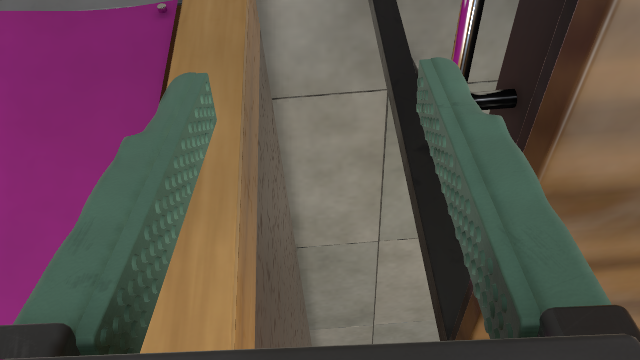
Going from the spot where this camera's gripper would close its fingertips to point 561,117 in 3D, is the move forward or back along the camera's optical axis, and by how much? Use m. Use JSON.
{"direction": "forward", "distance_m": 0.029}

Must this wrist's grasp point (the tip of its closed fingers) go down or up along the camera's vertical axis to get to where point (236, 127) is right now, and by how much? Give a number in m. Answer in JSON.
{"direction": "up", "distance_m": 0.035}

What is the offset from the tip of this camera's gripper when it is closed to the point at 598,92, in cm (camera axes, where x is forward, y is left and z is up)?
(1.8, -9.8, 0.2)

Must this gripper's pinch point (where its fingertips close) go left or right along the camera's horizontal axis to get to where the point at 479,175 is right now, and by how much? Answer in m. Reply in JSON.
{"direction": "right", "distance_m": 0.034}

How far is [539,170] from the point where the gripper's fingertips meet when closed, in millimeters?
108

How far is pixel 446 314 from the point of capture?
1.609 ft

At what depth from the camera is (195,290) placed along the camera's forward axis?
19.92 inches

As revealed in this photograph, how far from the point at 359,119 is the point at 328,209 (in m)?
0.345

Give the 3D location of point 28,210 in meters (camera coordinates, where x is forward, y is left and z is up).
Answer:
(0.591, 0.323, -0.034)

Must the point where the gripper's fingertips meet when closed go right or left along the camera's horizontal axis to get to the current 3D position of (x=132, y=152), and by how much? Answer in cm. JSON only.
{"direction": "left", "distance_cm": 4.2}

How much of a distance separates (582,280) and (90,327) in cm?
7.6

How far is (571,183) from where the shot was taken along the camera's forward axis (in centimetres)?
22.3

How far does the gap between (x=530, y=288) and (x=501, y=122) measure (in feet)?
0.172

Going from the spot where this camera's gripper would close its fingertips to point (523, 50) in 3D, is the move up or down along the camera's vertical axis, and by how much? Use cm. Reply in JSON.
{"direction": "up", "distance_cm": 3.6}

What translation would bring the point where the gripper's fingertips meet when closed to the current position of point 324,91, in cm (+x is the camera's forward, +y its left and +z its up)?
(97.1, -1.1, 16.1)

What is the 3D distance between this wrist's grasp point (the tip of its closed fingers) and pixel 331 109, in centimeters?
102.1

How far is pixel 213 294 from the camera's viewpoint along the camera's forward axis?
502 millimetres

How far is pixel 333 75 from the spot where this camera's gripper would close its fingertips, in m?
0.958

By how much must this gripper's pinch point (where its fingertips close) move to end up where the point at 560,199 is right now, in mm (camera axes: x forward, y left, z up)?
(66, -106, -36)

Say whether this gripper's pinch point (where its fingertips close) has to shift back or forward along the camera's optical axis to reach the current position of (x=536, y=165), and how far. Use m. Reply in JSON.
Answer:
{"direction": "forward", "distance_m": 0.054}
